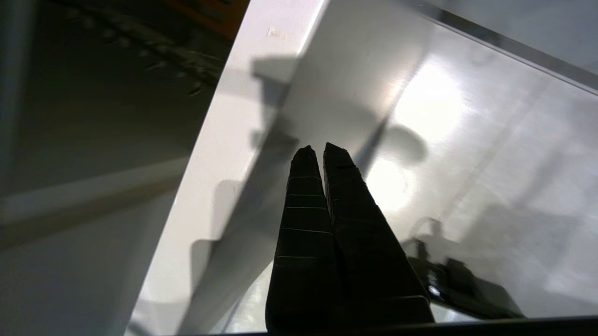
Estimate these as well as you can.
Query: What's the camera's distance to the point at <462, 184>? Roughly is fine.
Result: Close to 74 centimeters.
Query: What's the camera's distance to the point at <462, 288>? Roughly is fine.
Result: Close to 71 centimeters.
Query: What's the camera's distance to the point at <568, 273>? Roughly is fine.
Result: Close to 70 centimeters.
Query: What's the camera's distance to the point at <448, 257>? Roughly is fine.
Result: Close to 78 centimeters.
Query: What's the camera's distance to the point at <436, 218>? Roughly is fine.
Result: Close to 77 centimeters.
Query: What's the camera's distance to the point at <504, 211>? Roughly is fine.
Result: Close to 72 centimeters.
